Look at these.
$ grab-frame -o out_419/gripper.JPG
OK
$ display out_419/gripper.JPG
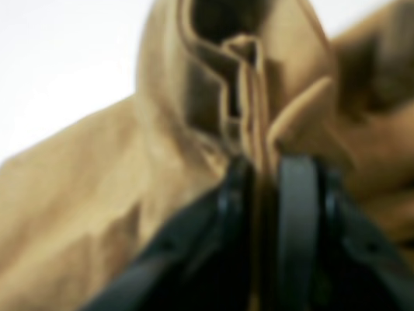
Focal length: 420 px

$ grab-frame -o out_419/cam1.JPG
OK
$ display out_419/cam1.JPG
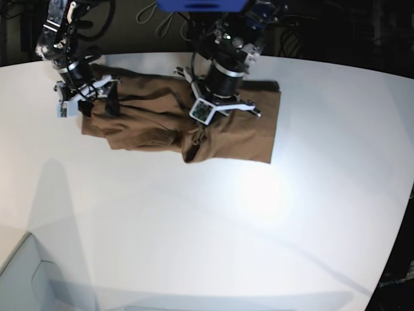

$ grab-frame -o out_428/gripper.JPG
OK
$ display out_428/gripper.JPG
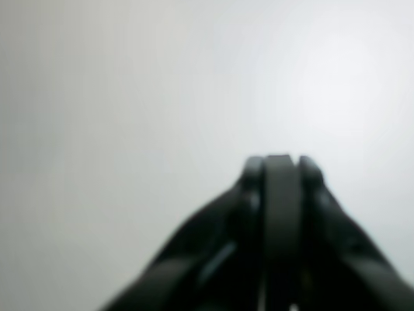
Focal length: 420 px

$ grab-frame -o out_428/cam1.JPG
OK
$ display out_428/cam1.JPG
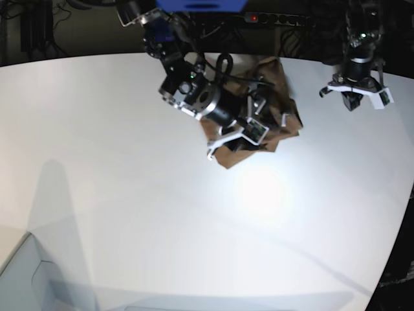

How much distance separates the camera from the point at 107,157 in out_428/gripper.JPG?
18 cm

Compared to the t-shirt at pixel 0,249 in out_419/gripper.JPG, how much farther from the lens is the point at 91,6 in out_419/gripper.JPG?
6 cm

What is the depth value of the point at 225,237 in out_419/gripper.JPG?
9 cm

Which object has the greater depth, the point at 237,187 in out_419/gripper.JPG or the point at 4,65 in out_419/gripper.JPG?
the point at 4,65 in out_419/gripper.JPG

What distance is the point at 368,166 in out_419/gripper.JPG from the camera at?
14 cm

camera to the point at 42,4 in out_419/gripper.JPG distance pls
26 cm

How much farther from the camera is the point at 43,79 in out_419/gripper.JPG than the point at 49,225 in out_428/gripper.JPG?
6 cm

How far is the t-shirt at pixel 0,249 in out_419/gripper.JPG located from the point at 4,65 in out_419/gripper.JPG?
11 cm

